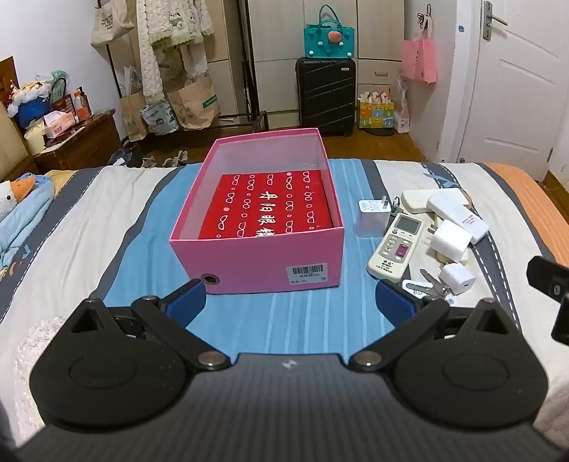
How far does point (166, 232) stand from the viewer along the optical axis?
1.526 ft

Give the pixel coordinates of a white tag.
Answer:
[431,284]

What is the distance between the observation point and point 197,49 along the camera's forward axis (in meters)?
1.364

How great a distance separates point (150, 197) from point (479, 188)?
0.743 metres

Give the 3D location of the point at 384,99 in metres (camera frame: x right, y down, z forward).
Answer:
(0.663, -0.830, 1.600)

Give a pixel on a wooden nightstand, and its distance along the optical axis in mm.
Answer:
[78,141], 846 mm

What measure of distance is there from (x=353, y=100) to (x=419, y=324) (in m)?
1.660

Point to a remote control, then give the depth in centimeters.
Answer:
(395,245), 36.5 centimeters

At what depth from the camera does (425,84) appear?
128.4 centimetres

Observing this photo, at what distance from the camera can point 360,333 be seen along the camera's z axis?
0.289 metres

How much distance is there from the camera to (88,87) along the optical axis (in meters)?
1.133

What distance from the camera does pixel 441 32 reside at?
3.098 feet

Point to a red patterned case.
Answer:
[270,206]

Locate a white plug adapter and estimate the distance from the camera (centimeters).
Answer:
(372, 216), 38.0 centimeters

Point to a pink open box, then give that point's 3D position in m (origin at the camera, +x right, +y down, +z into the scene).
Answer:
(256,263), at (-0.036, 0.049, 0.303)

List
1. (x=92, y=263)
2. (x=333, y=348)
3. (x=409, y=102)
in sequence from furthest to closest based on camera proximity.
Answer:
(x=409, y=102), (x=92, y=263), (x=333, y=348)

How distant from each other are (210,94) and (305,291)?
1542mm

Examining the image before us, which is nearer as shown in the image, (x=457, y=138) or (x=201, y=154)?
(x=457, y=138)

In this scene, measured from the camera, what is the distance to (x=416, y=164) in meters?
0.581

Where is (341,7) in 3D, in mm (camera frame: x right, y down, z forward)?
(336, -1333, 1241)

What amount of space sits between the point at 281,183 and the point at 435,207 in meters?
0.282

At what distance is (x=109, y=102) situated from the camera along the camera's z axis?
134.6 centimetres

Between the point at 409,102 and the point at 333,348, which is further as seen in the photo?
the point at 409,102
